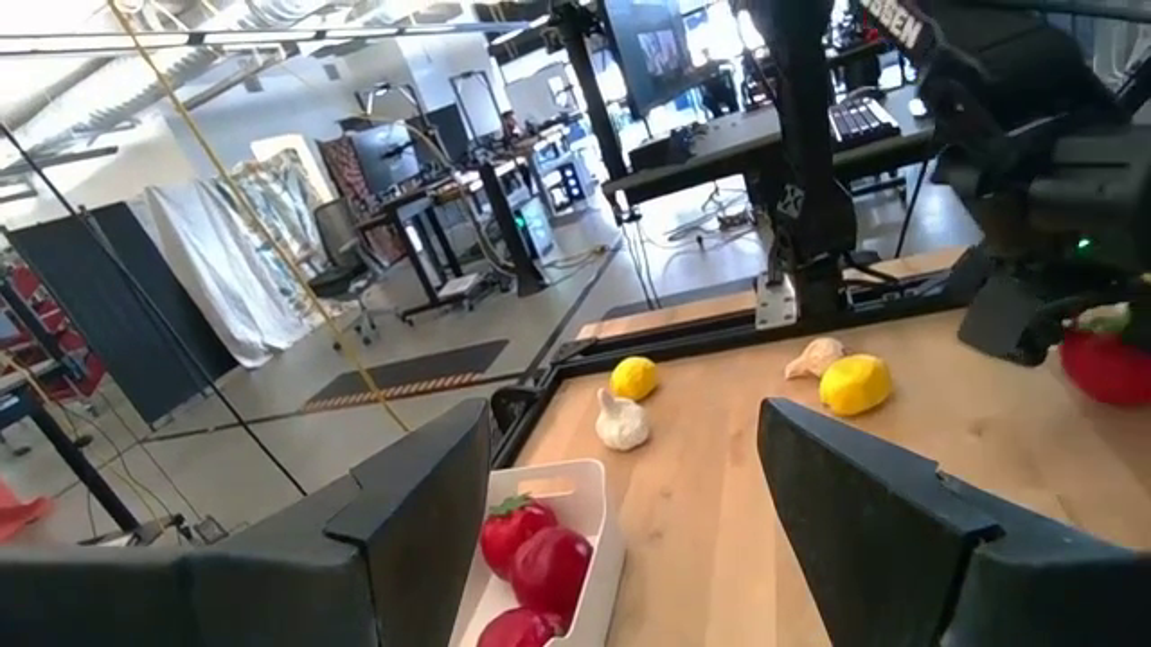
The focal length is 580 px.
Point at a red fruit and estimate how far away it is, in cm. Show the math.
Pixel: (522, 514)
Endpoints: (486, 559), (538, 501)
Span in the image = sqrt((538 - 486)^2 + (559 - 501)^2) = 78 px
Actual span: about 6.2 cm
Depth = focal length * actual span / span in the image = 580 * 6.2 / 78 = 46.1 cm
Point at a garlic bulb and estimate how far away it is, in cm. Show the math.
Pixel: (621, 423)
Endpoints: (598, 418), (648, 423)
Span in the image = sqrt((648 - 598)^2 + (423 - 418)^2) = 50 px
Actual span: about 5.4 cm
Depth = focal length * actual span / span in the image = 580 * 5.4 / 50 = 62.6 cm
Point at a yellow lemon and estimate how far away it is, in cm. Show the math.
Pixel: (856, 378)
Endpoints: (820, 396), (888, 373)
Span in the image = sqrt((888 - 820)^2 + (396 - 373)^2) = 72 px
Actual span: about 6.4 cm
Depth = focal length * actual span / span in the image = 580 * 6.4 / 72 = 51.6 cm
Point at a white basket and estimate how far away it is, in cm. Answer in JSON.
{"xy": [565, 484], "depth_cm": 50.8}
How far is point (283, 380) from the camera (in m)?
4.869
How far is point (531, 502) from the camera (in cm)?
50.8
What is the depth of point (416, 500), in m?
0.070
